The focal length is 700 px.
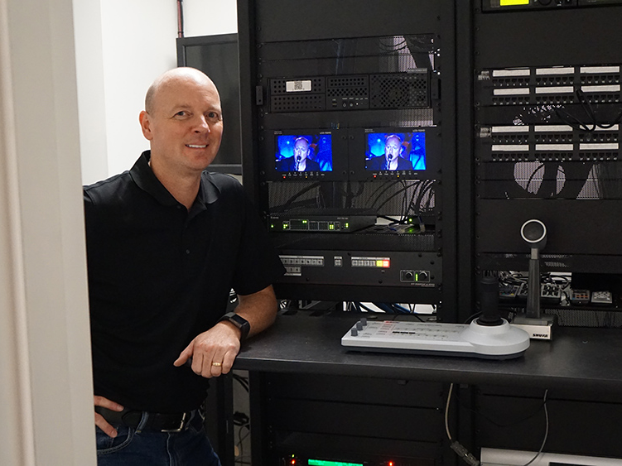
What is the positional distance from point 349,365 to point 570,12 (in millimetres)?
1093

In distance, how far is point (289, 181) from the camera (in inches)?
83.0

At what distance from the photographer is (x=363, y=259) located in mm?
2051

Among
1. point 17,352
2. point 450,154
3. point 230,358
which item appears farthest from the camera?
point 450,154

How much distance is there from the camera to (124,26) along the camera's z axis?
122 inches

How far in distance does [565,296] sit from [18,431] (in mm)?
1774

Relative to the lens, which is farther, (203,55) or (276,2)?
(203,55)

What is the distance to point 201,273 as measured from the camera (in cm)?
187

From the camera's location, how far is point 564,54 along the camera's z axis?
182cm

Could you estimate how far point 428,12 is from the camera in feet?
6.34

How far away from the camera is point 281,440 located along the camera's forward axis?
221cm

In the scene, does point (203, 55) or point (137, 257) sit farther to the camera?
point (203, 55)

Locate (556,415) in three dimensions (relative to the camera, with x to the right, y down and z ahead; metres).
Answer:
(0.69, 0.52, 1.93)

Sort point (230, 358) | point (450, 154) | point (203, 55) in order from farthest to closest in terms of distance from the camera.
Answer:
point (203, 55)
point (450, 154)
point (230, 358)

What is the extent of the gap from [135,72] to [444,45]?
1738 millimetres

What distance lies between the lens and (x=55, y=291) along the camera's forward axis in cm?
44

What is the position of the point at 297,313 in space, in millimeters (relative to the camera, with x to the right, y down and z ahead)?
(-41, 254, 2209)

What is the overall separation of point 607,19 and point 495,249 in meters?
0.67

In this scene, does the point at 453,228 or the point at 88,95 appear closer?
the point at 453,228

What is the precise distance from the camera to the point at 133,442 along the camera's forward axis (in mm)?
1818

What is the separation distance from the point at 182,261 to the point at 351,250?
19.7 inches

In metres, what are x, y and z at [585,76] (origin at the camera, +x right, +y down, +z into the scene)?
(0.73, -0.42, 1.81)

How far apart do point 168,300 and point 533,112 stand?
3.62 feet
